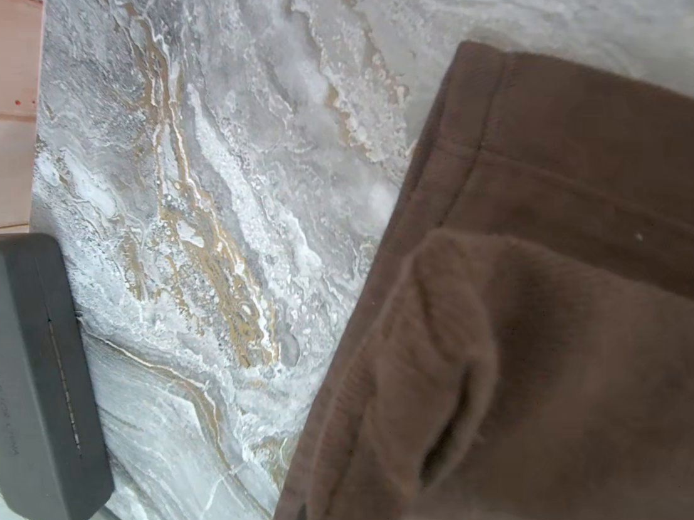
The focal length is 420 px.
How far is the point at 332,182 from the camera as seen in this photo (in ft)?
0.524

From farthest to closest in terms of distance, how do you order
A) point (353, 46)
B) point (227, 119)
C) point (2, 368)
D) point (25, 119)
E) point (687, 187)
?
1. point (25, 119)
2. point (2, 368)
3. point (227, 119)
4. point (353, 46)
5. point (687, 187)

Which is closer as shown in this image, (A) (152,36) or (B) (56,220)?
(A) (152,36)

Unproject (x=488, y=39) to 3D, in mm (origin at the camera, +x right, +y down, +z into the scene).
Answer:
(42, -62, 133)

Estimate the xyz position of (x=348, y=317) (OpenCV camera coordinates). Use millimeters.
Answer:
(0, 22, 168)

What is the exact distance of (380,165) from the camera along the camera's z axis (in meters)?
0.152

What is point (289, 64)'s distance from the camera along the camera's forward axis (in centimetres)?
15.7

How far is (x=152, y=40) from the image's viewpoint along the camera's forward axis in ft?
0.577

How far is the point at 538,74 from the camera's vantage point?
0.126 metres

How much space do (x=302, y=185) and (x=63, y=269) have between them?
15.1 centimetres

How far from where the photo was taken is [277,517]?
197 millimetres

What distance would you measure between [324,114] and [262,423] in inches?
5.21

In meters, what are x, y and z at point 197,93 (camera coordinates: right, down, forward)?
(-0.062, -0.063, 0.173)

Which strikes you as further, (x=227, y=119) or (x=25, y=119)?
(x=25, y=119)

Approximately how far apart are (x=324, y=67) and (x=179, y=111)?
0.068 m

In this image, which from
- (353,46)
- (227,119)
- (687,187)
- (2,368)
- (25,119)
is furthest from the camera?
(25,119)

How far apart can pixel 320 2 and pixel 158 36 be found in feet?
0.240

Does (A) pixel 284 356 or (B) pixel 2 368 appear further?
(B) pixel 2 368

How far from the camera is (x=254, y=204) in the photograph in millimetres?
174

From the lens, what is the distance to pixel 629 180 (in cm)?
12.2

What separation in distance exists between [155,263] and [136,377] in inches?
2.58

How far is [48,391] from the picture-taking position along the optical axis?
0.212 m

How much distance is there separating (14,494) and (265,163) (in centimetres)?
24.4
